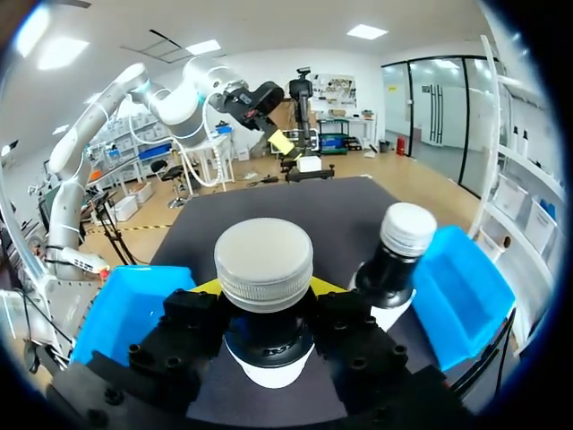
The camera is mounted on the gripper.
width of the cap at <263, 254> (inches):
1.6
